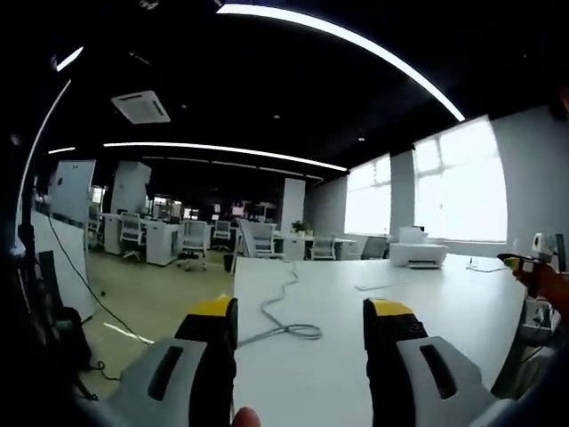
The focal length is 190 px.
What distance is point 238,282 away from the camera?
23.93 inches

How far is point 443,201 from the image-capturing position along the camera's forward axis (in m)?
2.295

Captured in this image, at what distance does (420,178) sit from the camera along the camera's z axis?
9.044ft

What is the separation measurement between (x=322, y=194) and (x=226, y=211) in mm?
3087

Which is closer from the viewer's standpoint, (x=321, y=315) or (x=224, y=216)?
(x=321, y=315)

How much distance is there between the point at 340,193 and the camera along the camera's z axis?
531.7 cm

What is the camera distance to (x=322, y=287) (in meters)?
0.651

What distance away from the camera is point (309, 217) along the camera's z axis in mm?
6404

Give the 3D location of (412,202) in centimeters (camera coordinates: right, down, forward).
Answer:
(203.9, -19.3, 287.4)

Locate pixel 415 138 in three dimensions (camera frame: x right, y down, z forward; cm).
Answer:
(215.3, -136.1, 270.8)

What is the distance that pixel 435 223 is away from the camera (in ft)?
7.931

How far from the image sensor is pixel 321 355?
246 mm

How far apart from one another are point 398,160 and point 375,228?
1533 millimetres

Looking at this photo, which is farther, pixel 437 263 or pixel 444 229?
pixel 444 229

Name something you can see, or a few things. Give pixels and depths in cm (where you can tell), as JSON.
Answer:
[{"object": "wide white desk", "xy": [444, 311]}, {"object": "white printer", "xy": [418, 253], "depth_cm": 105.5}, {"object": "grey cable", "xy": [285, 328]}]

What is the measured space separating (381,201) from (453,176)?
176.0cm

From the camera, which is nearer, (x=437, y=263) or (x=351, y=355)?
(x=351, y=355)

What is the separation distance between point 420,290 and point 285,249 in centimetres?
274.4
